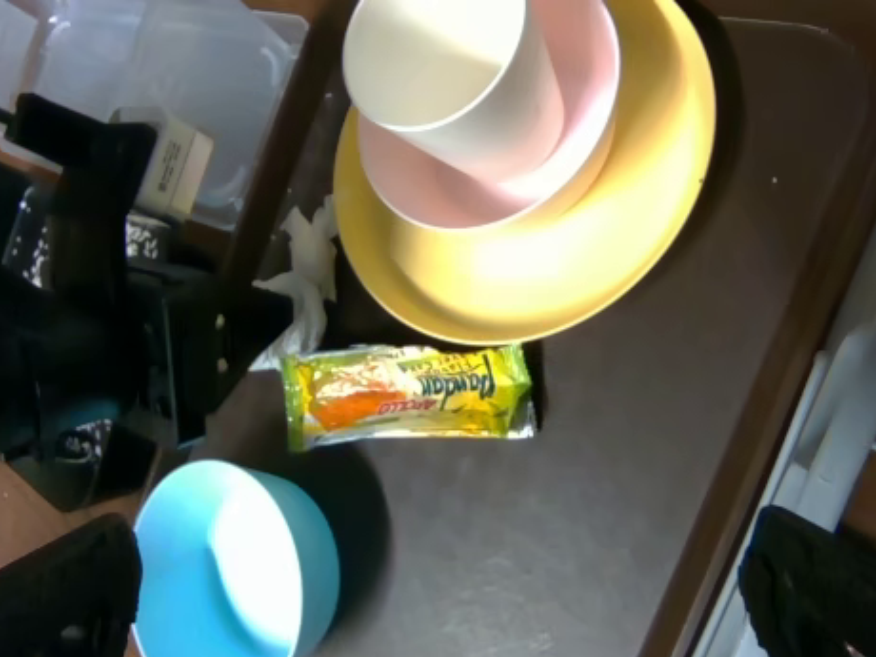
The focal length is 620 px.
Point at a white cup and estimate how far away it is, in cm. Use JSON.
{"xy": [446, 58], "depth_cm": 23.1}
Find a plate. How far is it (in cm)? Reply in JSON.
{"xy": [494, 286], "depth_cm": 29.5}
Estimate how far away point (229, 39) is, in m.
0.407
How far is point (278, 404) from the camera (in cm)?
35.1
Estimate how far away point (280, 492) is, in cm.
31.2
